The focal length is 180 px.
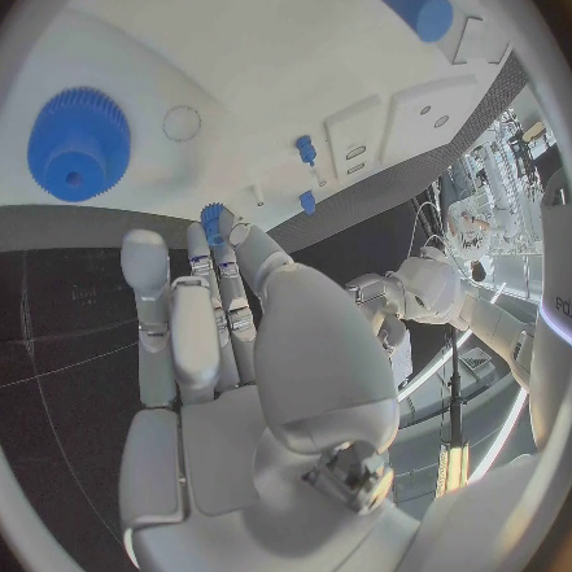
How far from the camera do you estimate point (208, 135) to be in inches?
3.60

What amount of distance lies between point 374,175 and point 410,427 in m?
3.498

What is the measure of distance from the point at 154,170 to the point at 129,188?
2.6cm

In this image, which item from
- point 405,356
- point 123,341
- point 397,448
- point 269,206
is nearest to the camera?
point 269,206

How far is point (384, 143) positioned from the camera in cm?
16.0

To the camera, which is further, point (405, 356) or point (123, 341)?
point (405, 356)

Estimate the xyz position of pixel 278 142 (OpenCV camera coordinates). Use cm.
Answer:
(-0.5, -9.6, 12.6)

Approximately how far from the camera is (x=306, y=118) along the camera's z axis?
0.111 meters

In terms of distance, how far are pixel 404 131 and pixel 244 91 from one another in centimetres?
17.9

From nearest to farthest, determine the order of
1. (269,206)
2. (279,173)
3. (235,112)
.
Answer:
(235,112)
(279,173)
(269,206)

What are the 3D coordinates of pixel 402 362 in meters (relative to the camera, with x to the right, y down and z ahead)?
(0.847, 0.443, 1.069)

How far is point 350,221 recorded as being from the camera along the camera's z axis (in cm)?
54.5

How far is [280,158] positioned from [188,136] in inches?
3.50

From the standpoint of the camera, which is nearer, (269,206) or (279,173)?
(279,173)

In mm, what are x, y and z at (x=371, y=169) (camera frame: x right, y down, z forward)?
(135, -142, 230)

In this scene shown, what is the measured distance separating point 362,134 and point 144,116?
175mm

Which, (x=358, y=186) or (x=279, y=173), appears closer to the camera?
(x=279, y=173)

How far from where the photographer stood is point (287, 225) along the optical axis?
0.359 m

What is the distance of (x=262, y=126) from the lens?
104 mm

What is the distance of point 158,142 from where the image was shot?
0.075m

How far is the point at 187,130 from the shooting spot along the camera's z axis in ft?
0.261

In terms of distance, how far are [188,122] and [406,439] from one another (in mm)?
3592

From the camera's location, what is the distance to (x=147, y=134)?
2.57 inches
